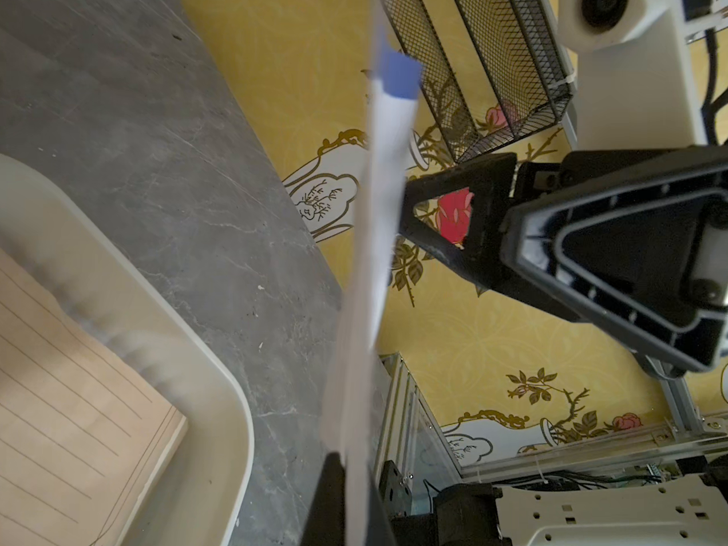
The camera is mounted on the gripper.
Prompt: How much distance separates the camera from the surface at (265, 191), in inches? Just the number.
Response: 20.6

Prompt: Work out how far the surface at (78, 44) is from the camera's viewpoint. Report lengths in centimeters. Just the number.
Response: 32.8

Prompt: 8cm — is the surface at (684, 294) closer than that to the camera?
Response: no

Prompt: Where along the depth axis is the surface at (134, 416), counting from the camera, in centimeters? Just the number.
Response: 24.9

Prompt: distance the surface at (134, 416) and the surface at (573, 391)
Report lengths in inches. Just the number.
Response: 27.8

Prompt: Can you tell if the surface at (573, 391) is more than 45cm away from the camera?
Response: yes

